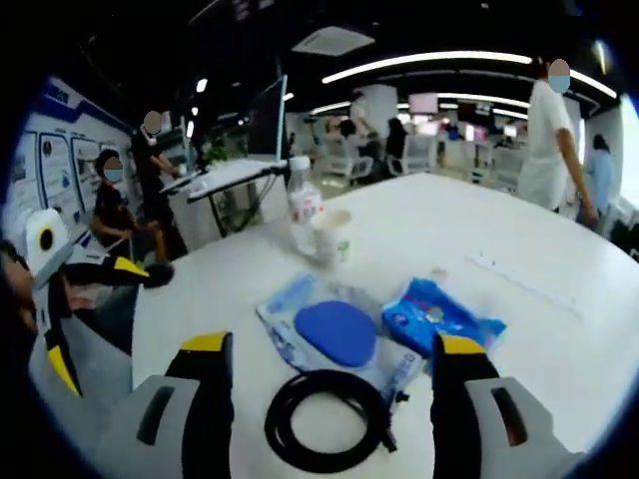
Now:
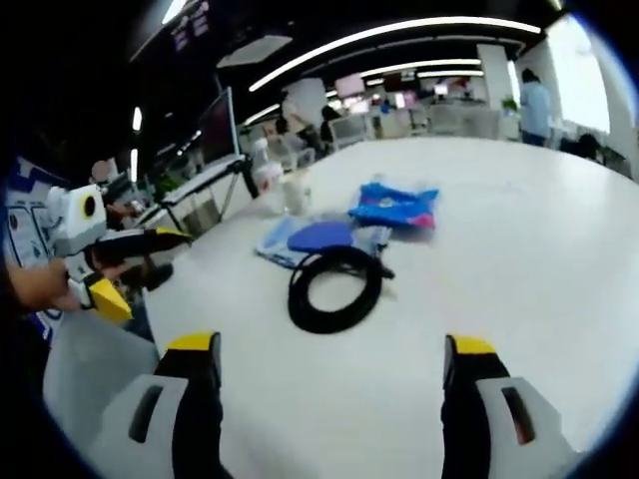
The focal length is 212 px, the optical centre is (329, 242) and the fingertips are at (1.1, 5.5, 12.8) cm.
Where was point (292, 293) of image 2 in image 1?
[270, 414]
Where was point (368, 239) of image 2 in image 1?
[392, 368]
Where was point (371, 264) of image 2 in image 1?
[379, 415]
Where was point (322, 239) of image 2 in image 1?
[337, 335]
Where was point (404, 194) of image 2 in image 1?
[462, 309]
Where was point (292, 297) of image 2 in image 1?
[268, 420]
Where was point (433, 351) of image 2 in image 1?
out of view
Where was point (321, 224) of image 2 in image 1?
[345, 306]
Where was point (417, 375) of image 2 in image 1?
out of view
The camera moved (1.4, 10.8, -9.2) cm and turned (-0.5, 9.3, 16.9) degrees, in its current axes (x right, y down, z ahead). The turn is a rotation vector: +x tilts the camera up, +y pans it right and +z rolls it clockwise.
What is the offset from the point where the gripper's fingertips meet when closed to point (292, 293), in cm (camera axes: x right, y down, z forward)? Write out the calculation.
In image 1: (270, 414)
Lens distortion: too large to triangulate
Estimated depth ≈ 23.7 cm
Right of the camera ≈ -4.3 cm
Down from the camera ≈ 5.9 cm
From the fingertips = (right, down, depth) − fingertips = (-4.3, 5.9, 23.7) − (1.1, 5.5, 12.8) = (-5.4, 0.4, 10.9) cm
Is that point where the fingertips would close? no
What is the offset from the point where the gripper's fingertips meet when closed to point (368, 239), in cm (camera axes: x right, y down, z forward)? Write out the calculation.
In image 1: (392, 368)
Lens distortion: too large to triangulate
Estimated depth ≈ 27.9 cm
Right of the camera ≈ 5.3 cm
Down from the camera ≈ -0.4 cm
From the fingertips = (right, down, depth) − fingertips = (5.3, -0.4, 27.9) − (1.1, 5.5, 12.8) = (4.2, -5.9, 15.1) cm
Is that point where the fingertips would close? no
